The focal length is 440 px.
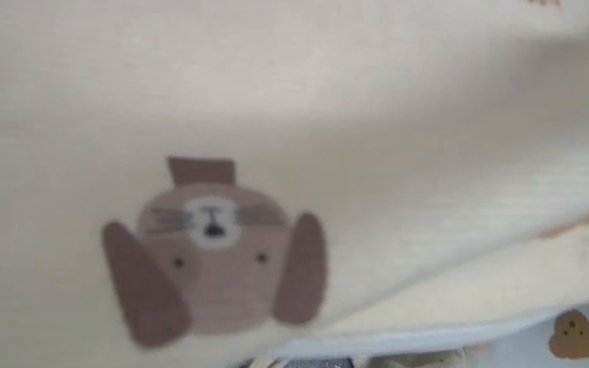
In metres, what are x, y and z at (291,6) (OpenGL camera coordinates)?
(-0.001, 0.039, -0.103)

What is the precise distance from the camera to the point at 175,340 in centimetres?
7.4

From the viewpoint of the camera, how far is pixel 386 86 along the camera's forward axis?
0.369ft

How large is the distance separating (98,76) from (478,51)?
103 mm

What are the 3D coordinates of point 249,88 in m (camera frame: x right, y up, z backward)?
(-0.009, 0.019, -0.094)

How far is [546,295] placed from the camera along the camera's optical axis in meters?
0.14

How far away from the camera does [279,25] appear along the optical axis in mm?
100

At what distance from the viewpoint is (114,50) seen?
0.258 feet

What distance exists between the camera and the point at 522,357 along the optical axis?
405 millimetres

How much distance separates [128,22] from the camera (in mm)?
80

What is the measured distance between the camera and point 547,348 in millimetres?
415

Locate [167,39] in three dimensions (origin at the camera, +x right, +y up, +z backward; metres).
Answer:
(-0.025, 0.027, -0.084)

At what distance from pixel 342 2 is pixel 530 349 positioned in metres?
0.36

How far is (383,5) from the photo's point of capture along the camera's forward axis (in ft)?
0.39

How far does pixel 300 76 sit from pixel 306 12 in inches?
0.64
